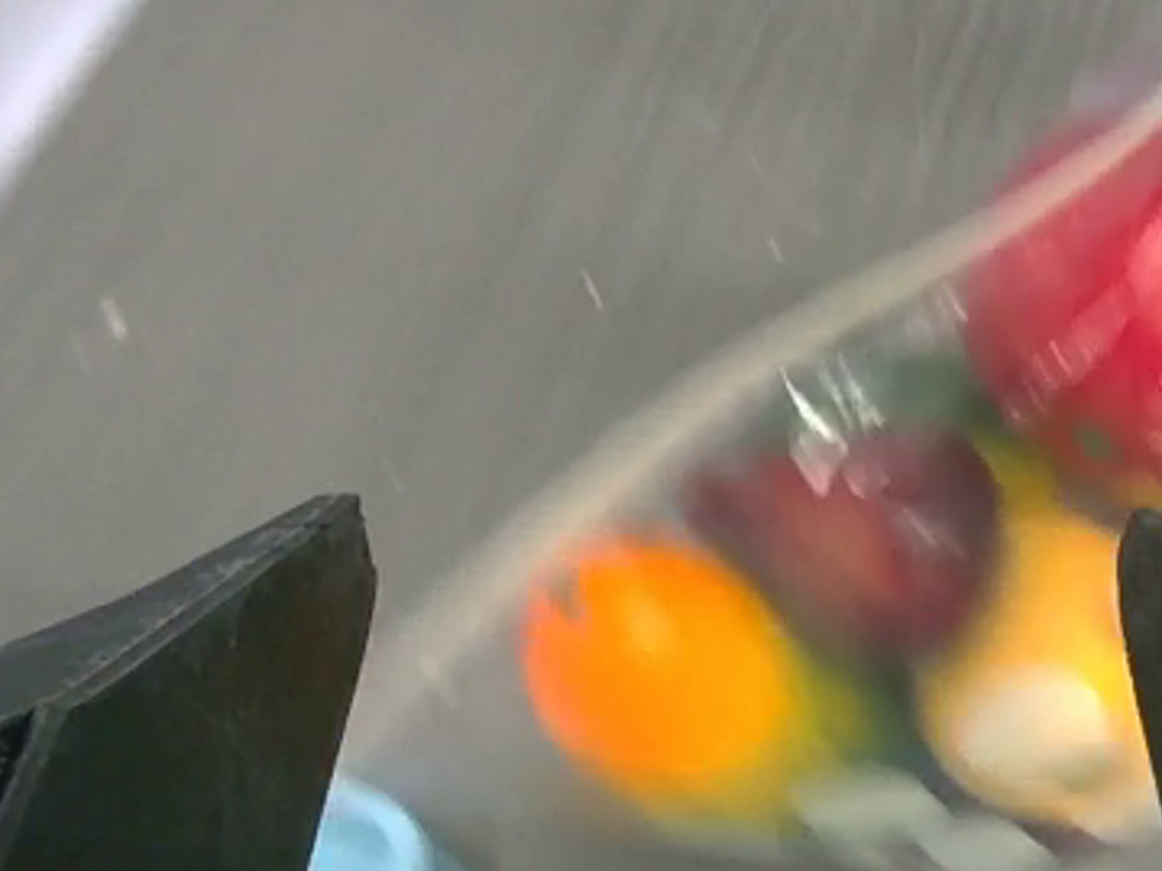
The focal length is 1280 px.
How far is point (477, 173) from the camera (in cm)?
53.3
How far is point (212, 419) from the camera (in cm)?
49.6
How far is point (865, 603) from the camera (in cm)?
25.6
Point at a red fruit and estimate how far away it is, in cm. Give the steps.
Position in the image: (872, 542)
Edge pixels: (713, 543), (995, 543)
Span in pixels = 995 - 713 = 282 px
Real span ~ 5.7 cm
Distance = focal length * real span / span in pixels = 1280 * 5.7 / 282 = 25.9 cm
